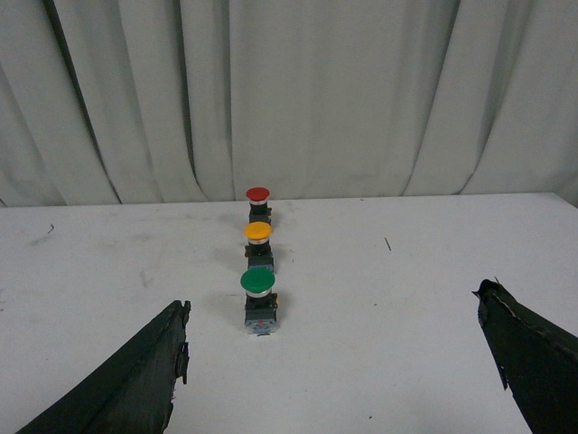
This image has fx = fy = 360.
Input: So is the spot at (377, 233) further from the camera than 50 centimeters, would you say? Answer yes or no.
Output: Yes
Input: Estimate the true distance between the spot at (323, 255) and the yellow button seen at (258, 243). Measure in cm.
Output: 12.5 centimeters
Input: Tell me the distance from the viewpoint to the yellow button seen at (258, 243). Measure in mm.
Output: 485 millimeters
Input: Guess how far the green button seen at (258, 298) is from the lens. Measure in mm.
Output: 400 millimeters
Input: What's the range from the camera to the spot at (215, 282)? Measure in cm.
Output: 51.3 centimeters
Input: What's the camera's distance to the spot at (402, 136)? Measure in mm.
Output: 639 millimeters
